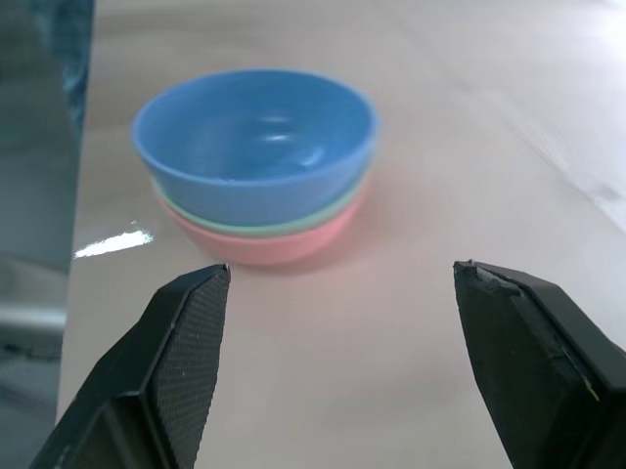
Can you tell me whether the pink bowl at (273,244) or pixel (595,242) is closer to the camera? The pink bowl at (273,244)
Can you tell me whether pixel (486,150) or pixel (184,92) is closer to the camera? Pixel (184,92)
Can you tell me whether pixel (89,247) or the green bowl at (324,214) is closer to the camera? The green bowl at (324,214)
